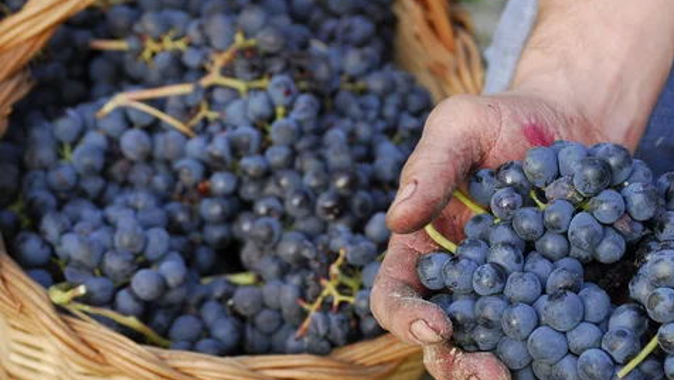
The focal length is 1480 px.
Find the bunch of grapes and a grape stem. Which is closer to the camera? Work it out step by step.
Bunch of grapes: pixel (581, 254), depth ≈ 68.5 cm
Grape stem: pixel (78, 308), depth ≈ 85.3 cm
Comparison: 68.5 < 85.3
Closer to the camera: bunch of grapes
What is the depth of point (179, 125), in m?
0.97
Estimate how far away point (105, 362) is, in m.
0.82
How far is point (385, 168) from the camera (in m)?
0.97
